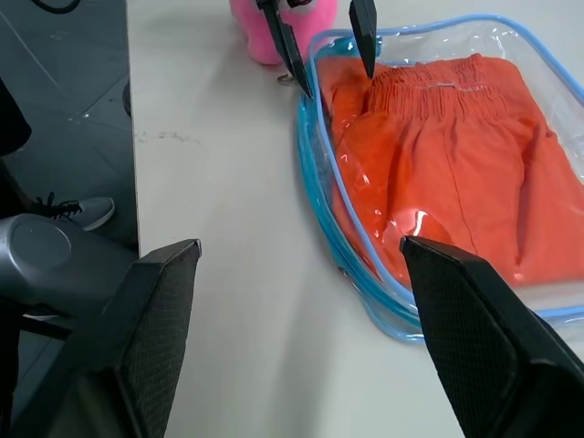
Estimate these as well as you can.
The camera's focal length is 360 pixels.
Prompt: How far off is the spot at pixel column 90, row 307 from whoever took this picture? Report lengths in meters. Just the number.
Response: 0.37

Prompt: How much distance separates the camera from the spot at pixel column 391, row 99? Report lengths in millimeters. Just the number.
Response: 254

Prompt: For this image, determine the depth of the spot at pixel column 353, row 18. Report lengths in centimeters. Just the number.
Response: 24

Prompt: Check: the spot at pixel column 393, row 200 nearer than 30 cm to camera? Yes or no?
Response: yes

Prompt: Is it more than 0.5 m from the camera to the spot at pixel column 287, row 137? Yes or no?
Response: no

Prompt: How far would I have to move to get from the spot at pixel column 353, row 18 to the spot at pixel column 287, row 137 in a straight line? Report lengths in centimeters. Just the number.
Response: 9

